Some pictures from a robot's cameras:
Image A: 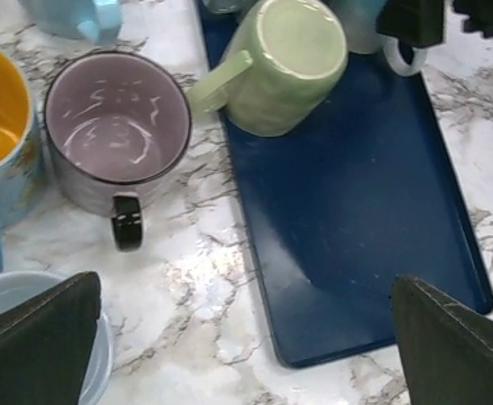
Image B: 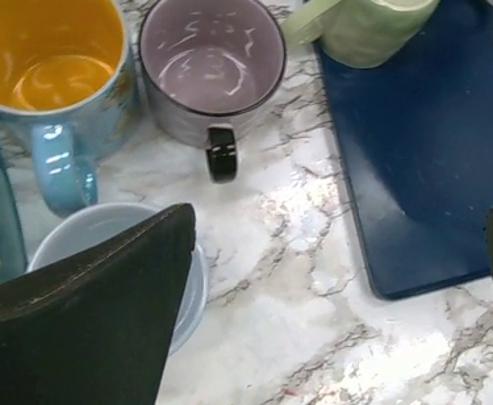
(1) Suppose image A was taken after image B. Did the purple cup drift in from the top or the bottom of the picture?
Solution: The top
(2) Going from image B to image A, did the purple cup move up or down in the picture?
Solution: Down
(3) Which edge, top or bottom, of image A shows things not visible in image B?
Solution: Top
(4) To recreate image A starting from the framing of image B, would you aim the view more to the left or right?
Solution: Right
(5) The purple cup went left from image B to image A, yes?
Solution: Yes
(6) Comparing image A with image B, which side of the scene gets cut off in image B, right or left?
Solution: Right
